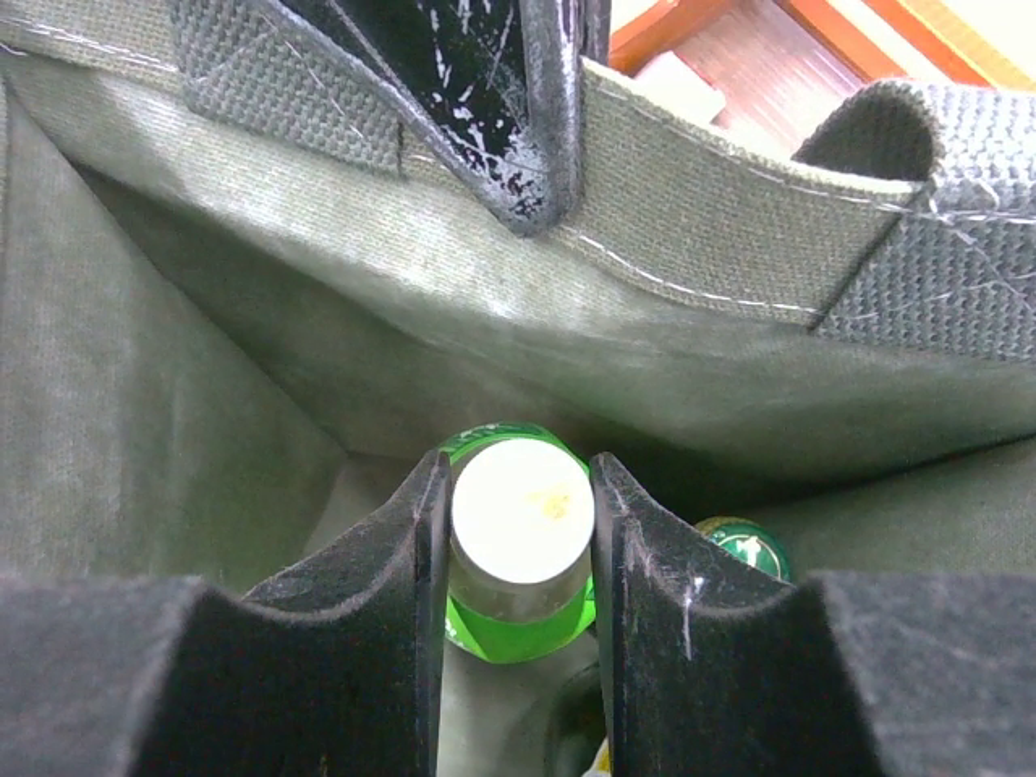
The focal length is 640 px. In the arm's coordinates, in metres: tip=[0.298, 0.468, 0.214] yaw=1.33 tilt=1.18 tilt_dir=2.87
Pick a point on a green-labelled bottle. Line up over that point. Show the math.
Green-labelled bottle: pixel (518, 507)
Where the gripper would land: (523, 464)
Offset right in the picture: about -0.002 m
Offset up in the picture: about -0.012 m
Picture right, in the arm's axes = (cos(yaw), sin(yaw)) = (cos(1.33), sin(1.33)) = (0.238, 0.971)
Picture up, in the arm's axes = (-sin(yaw), cos(yaw)) = (-0.971, 0.238)
Move = offset right * picture right + offset up * picture up = -0.002 * (0.238, 0.971) + (-0.012) * (-0.971, 0.238) = (0.011, -0.005) m
New position = tip + move = (0.298, 0.468) + (0.011, -0.005) = (0.309, 0.463) m
Distance to move = sqrt(0.011^2 + (-0.005)^2) = 0.012 m
Lined up to begin with (within 0.02 m)? 0.012 < 0.02, so yes
